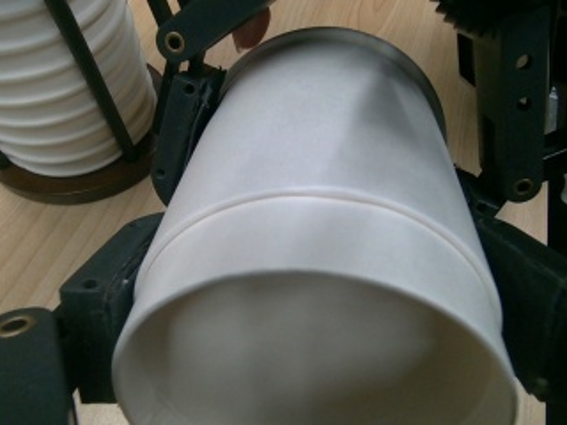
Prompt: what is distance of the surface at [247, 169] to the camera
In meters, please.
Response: 0.065 meters

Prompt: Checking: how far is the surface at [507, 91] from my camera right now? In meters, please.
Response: 0.090 meters

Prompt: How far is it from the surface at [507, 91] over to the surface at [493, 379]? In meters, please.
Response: 0.064 meters

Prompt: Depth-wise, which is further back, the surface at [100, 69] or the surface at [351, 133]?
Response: the surface at [100, 69]

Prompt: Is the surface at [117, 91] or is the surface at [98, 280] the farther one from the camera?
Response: the surface at [117, 91]

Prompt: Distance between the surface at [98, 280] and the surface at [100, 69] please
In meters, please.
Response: 0.121 meters

